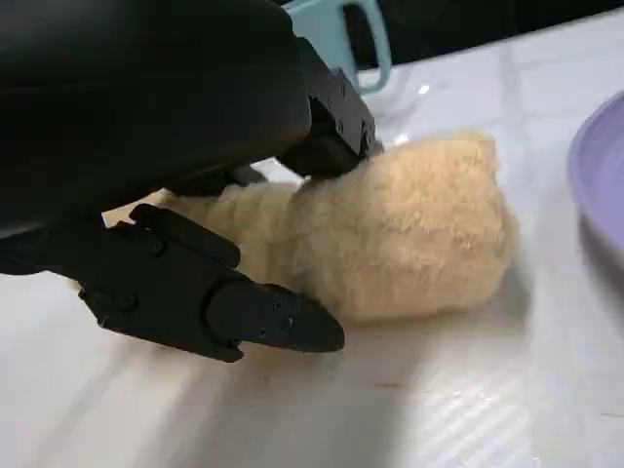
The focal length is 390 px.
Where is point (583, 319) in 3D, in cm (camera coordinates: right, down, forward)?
(8.4, 2.7, 12.0)

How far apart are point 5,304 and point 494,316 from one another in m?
0.36

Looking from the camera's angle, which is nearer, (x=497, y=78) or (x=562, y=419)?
(x=562, y=419)

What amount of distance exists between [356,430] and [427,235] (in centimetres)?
6.5

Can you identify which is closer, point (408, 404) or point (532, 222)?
point (408, 404)

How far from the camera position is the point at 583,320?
0.392 ft

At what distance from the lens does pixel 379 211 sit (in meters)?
0.12

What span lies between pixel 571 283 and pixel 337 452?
9.7 cm

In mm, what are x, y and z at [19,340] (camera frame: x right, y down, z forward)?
(-197, 70, 252)

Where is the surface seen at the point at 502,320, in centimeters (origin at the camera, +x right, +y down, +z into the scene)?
(6.3, 2.9, 13.0)

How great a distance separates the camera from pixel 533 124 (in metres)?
0.22

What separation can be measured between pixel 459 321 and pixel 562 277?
39 millimetres

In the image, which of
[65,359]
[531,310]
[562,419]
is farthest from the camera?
[65,359]

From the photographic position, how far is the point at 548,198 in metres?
0.17

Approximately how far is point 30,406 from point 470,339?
0.21 metres

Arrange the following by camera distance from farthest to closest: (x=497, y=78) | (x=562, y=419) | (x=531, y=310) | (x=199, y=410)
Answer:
(x=497, y=78) → (x=199, y=410) → (x=531, y=310) → (x=562, y=419)

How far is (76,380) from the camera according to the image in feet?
0.63

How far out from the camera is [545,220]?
16.0 centimetres

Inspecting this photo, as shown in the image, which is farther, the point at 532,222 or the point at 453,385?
the point at 532,222

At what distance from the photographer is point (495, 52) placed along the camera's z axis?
328 millimetres

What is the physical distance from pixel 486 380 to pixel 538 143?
14.3cm

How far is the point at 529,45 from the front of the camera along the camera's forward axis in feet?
1.02

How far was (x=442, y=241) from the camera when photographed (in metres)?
0.12
